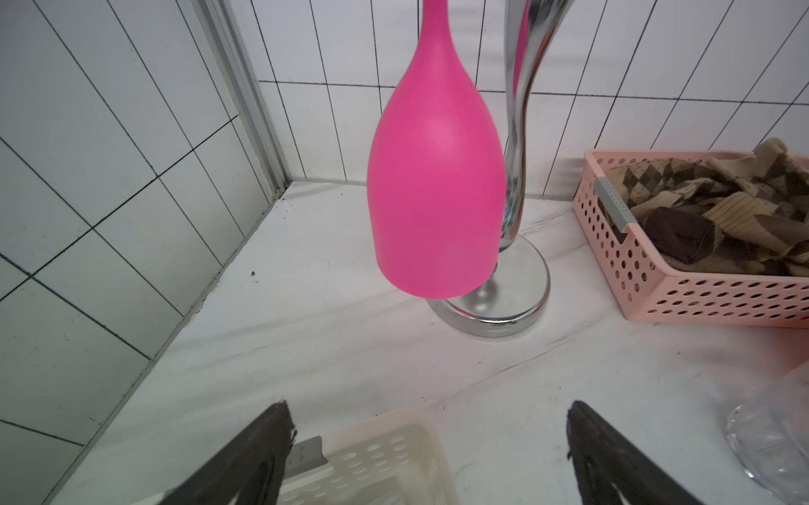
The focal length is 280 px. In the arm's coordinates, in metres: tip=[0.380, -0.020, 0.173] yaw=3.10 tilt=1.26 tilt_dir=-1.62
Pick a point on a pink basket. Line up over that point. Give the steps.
Pink basket: pixel (658, 293)
Spot straight below the gripper: (415, 488)
Error right in the image ≈ 0.225 m
Error up in the image ≈ 0.129 m
Image right, in the arm's axes = (cos(yaw), sin(yaw)) = (cos(3.10), sin(3.10)) = (-0.999, 0.042)
Image up, in the arm's axes = (-sin(yaw), cos(yaw)) = (-0.042, -0.999)
Move = error right × image right + error up × image up = 0.225 × (-0.999, 0.042) + 0.129 × (-0.042, -0.999) = (-0.230, -0.119) m
Goal = tip + move = (0.380, -0.020) + (-0.230, -0.119) = (0.150, -0.139) m
Length of the move = √((-0.230)² + (-0.119)²) = 0.259 m
Lined up before moving (within 0.02 m)? 0.259 ≥ 0.02, so no
